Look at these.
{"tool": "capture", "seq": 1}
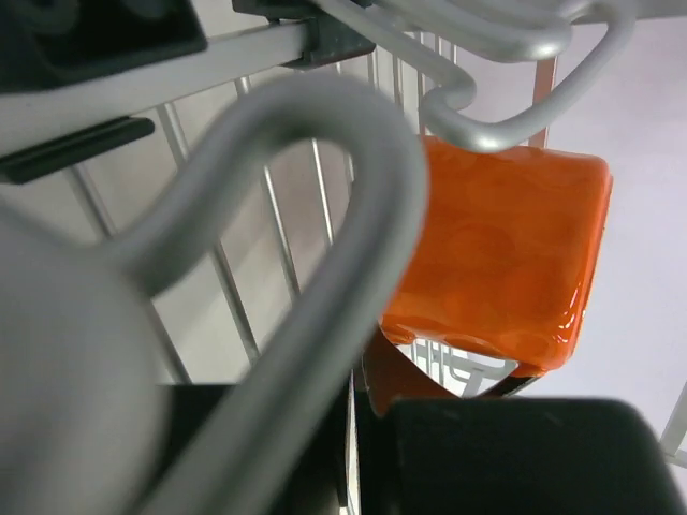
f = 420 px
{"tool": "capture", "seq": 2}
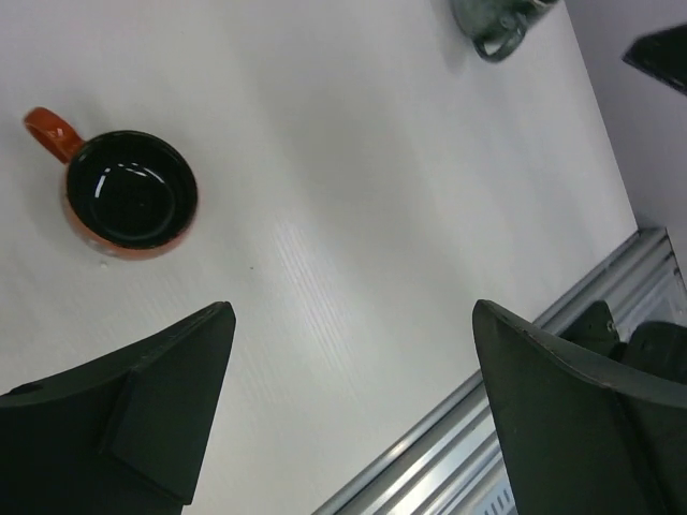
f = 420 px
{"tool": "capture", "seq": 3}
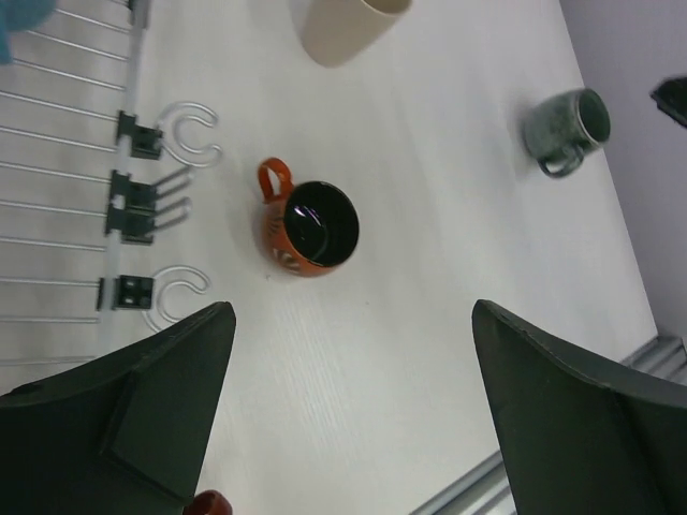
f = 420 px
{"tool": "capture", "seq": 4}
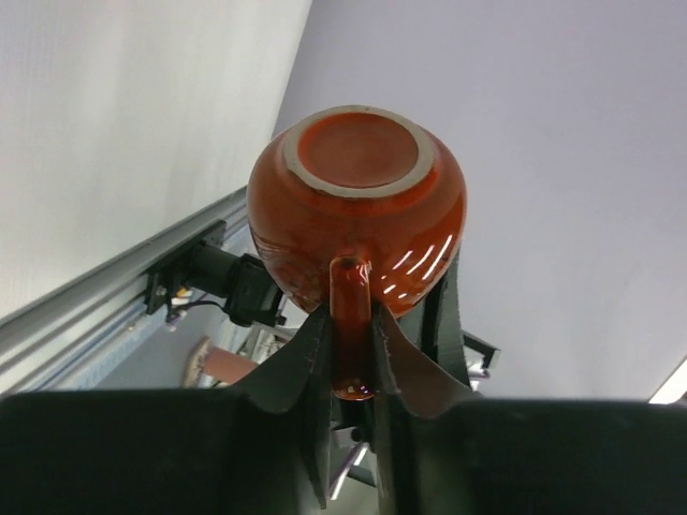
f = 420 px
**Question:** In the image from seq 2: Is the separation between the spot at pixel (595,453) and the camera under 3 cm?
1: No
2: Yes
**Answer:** 1

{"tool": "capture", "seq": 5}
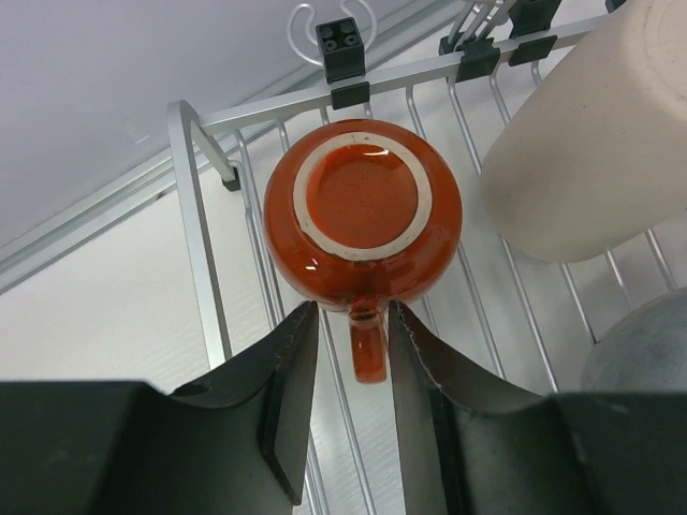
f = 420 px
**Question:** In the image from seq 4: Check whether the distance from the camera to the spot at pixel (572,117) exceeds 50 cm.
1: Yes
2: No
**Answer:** 1

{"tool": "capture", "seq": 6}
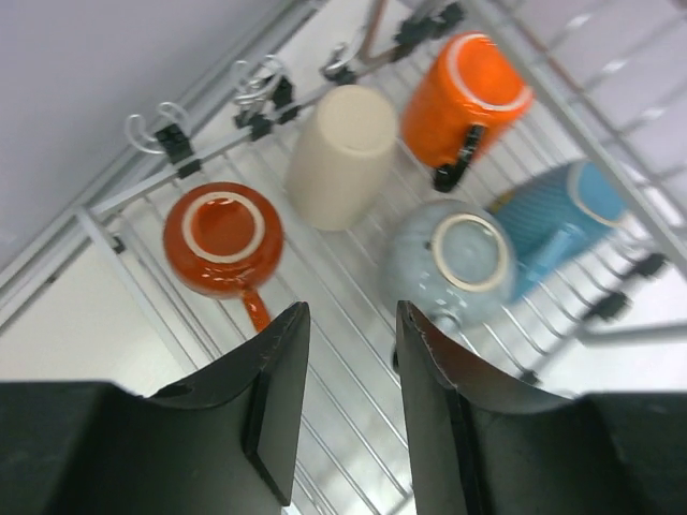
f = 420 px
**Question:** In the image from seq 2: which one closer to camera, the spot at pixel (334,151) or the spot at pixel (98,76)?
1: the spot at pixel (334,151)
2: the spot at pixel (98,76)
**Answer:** 2

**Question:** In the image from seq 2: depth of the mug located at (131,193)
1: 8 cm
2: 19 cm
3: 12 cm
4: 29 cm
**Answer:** 4

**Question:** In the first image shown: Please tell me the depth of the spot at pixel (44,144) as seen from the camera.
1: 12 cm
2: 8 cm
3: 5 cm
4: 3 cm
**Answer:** 3

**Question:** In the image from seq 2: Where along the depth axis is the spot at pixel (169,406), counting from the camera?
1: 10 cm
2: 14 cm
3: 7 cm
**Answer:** 1

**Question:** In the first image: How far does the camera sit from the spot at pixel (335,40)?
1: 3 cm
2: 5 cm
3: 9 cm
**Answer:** 3

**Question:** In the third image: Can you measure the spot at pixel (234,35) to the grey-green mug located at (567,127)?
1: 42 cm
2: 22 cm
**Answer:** 1

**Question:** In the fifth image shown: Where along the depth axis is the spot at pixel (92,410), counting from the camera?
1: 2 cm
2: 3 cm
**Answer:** 2

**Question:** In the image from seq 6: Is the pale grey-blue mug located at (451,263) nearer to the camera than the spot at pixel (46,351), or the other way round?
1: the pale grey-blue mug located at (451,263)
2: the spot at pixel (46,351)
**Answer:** 1

